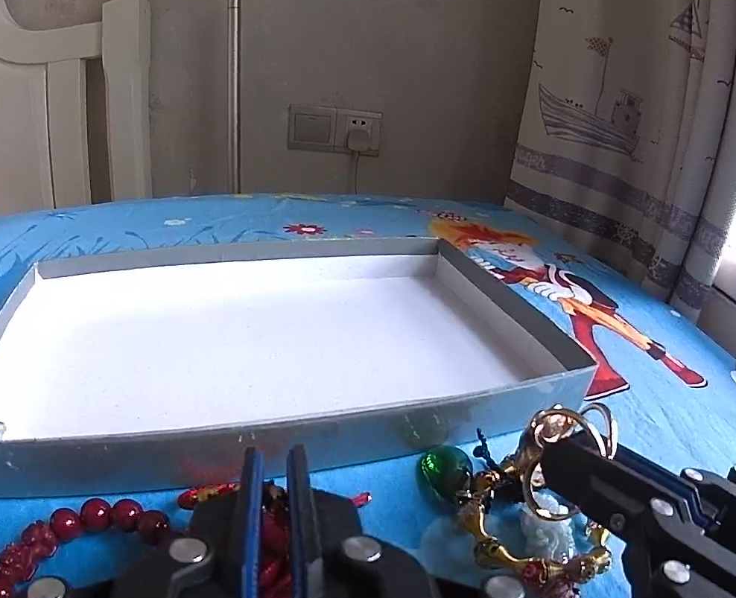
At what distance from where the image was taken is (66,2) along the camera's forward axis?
0.613m

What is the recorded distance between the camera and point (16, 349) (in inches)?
7.19

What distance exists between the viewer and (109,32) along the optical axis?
609mm

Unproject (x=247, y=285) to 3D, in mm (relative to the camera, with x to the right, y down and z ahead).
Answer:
(-77, -9, 290)

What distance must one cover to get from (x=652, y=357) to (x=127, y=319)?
366 mm

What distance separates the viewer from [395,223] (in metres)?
0.490

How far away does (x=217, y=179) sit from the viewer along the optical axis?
82.9 centimetres

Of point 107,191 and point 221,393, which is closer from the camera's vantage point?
point 221,393

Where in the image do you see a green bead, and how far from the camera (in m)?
(445, 470), 0.173 m

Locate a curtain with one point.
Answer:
(650, 83)

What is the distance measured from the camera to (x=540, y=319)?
0.254 meters

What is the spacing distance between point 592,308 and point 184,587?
0.380 metres

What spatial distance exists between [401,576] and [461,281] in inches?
10.53

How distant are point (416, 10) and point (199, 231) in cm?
66.2

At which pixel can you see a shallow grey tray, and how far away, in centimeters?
[99, 474], 13.0 centimeters

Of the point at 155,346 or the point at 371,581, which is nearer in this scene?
the point at 371,581

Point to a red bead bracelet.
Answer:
[88,526]

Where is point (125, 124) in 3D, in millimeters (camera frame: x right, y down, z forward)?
(-410, -324, 692)

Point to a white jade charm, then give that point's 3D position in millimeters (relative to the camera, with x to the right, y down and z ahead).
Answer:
[546, 533], at (68, 80, 141)

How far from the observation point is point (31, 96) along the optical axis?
2.091 ft

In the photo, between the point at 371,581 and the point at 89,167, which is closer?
the point at 371,581

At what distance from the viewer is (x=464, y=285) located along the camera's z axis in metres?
0.319
